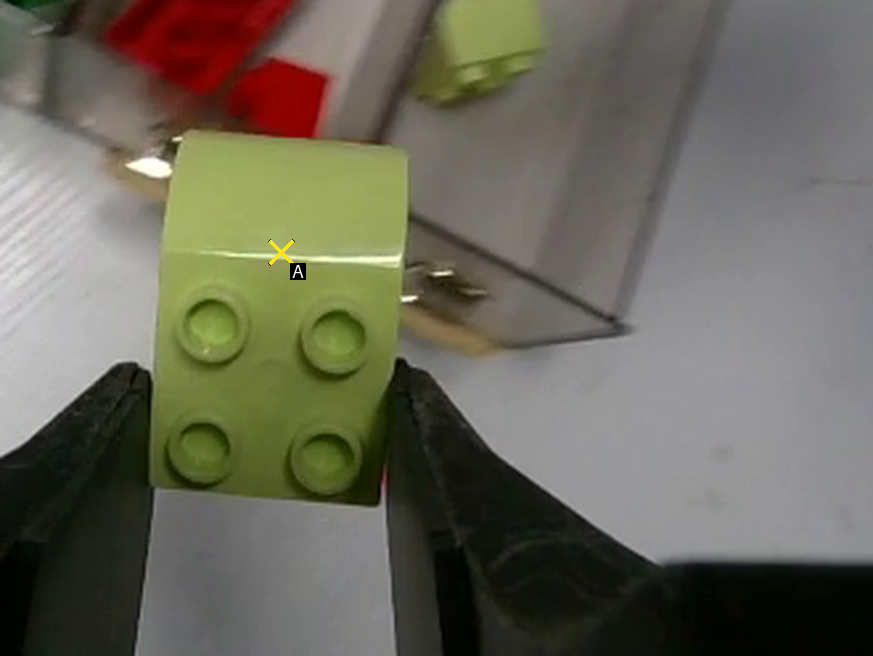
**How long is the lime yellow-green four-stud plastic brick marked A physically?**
5.0 cm

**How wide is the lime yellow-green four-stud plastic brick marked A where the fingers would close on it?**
3.3 cm

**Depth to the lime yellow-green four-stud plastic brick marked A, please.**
13.8 cm

